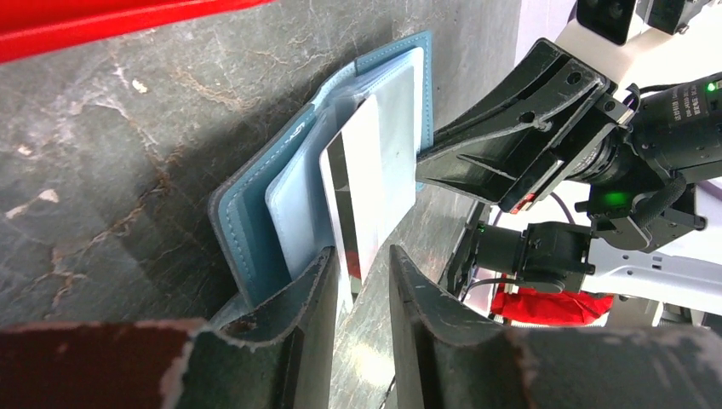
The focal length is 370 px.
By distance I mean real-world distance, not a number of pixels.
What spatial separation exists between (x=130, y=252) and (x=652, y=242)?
37.8 cm

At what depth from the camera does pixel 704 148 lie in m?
0.237

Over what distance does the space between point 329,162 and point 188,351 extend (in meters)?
0.098

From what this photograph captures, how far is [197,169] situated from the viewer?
107 millimetres

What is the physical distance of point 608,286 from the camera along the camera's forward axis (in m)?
0.422

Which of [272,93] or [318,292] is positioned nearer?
[318,292]

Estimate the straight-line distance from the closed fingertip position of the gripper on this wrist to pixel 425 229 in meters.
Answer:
0.183

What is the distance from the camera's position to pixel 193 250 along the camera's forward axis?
111 millimetres

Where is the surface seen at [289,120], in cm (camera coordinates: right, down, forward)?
(-2.7, -2.9, 12.7)

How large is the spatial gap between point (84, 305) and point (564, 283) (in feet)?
1.545

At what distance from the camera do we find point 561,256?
43.8 centimetres

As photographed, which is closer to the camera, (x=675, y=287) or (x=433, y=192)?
(x=433, y=192)

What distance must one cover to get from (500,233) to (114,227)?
47.4 centimetres

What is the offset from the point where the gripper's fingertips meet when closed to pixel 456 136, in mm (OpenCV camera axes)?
(57, -61, 77)

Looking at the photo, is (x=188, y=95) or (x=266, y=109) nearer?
(x=188, y=95)

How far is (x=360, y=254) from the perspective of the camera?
0.158 meters

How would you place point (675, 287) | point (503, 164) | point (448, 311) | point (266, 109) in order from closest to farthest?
point (448, 311), point (266, 109), point (503, 164), point (675, 287)

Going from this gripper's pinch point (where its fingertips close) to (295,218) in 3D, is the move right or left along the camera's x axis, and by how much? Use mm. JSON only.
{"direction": "left", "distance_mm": 21}

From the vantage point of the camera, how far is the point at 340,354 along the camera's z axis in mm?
219

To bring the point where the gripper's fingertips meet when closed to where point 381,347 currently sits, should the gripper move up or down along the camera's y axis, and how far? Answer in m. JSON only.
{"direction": "down", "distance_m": 0.090}

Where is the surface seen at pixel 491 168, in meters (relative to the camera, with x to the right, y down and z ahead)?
(0.081, -0.024, 0.240)

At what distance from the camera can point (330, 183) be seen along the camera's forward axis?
0.129 metres

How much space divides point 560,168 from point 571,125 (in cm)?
2.7

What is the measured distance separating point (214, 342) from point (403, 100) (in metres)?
0.163

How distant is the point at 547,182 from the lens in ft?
0.801

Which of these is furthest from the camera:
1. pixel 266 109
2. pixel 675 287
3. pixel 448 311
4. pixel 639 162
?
pixel 675 287

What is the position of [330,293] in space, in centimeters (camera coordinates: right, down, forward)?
(-1.1, 2.7, 11.4)
